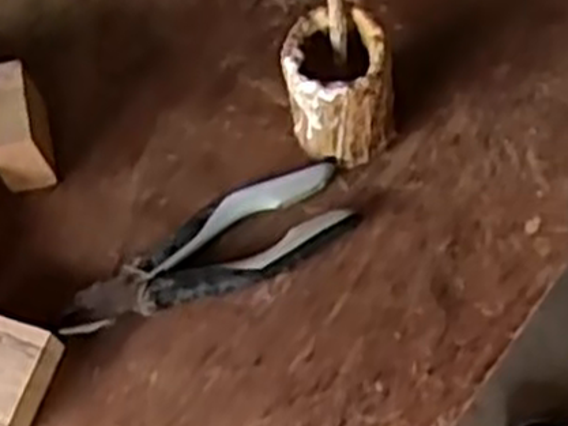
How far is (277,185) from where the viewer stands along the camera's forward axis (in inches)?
24.76

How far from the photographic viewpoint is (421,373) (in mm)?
591

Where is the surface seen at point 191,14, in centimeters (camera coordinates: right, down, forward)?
(-6.4, -14.0, 70.8)

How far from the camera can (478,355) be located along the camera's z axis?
588 mm

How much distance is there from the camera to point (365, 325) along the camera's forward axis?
1.996 feet

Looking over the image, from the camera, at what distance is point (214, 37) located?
69.8cm

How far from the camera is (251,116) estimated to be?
0.672 metres

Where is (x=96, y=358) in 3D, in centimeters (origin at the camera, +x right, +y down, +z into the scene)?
(-11.2, 8.8, 61.2)

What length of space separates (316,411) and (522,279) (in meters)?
0.150

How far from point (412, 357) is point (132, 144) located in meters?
0.234

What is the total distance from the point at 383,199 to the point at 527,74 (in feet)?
0.446

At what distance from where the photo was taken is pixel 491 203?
2.057 feet

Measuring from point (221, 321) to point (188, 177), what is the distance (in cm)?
10.2

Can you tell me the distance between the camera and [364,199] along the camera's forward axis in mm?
634

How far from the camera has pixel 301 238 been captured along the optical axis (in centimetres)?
60.9

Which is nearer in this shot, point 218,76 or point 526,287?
point 526,287

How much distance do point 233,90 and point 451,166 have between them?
15.7 centimetres

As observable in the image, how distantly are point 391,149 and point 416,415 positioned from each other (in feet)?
0.582

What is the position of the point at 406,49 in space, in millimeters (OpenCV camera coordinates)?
(84, -112, 676)
